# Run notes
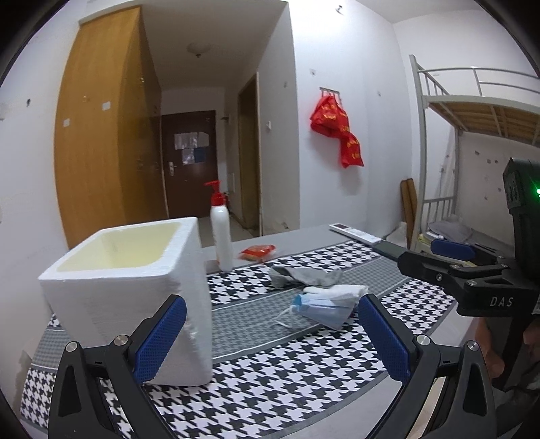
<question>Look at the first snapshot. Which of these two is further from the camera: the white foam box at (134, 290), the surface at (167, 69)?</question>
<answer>the surface at (167, 69)</answer>
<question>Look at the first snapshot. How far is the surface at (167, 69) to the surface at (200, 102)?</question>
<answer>1.13 m</answer>
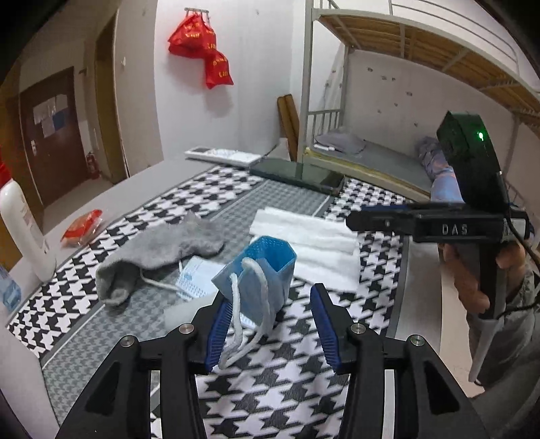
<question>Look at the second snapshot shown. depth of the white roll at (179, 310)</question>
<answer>0.16 m</answer>
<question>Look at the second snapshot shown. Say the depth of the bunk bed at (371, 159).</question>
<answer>1.30 m</answer>
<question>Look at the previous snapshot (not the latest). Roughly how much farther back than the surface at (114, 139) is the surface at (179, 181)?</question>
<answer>2.52 m</answer>
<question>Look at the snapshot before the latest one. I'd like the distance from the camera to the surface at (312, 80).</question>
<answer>1.26 m</answer>
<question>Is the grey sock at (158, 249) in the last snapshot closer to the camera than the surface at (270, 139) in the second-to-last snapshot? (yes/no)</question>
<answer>yes</answer>
